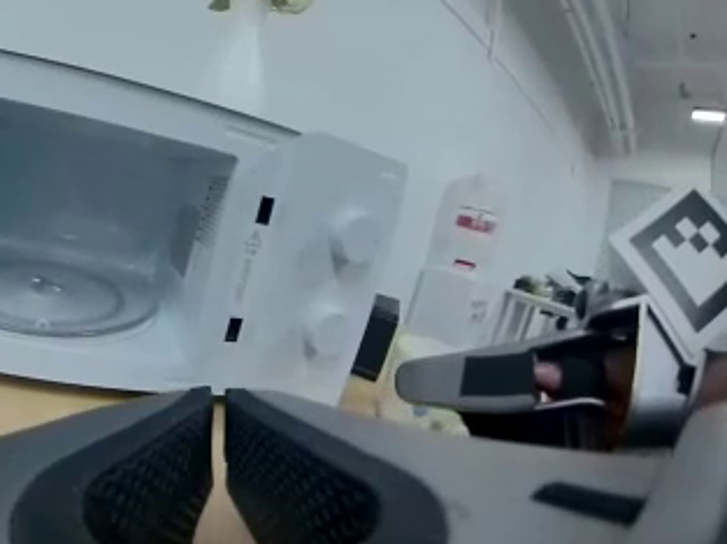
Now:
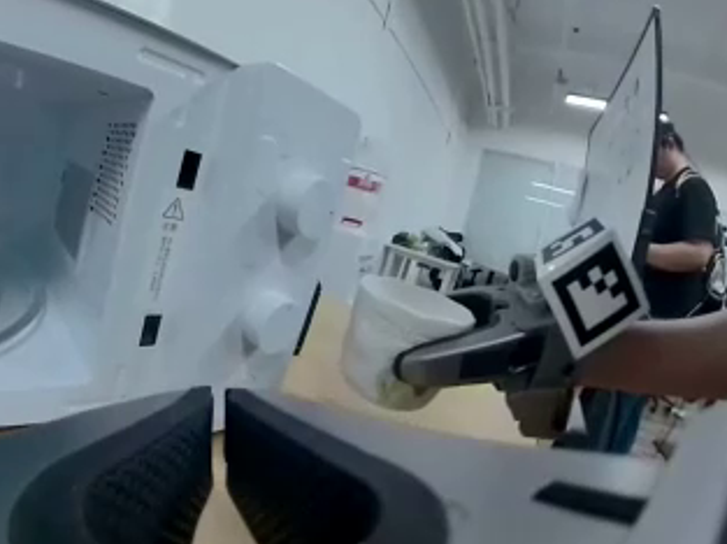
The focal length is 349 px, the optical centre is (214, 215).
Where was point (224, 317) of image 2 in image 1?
[286, 322]
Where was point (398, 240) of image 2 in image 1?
[520, 285]
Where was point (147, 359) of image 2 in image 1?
[230, 351]
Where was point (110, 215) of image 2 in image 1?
[209, 243]
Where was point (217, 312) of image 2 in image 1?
[282, 319]
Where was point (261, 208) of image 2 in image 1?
[316, 238]
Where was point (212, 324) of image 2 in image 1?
[278, 327]
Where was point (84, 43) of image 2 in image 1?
[190, 126]
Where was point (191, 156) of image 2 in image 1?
[266, 200]
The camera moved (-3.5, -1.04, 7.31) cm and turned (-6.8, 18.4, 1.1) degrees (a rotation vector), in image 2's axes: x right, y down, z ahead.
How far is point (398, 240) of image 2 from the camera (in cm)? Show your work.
In image 1: (520, 285)
Lens distortion: too large to triangulate
Estimated depth: about 309.2 cm
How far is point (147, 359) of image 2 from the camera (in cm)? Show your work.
In image 1: (230, 351)
Lens distortion: too large to triangulate
Estimated depth: about 21.9 cm
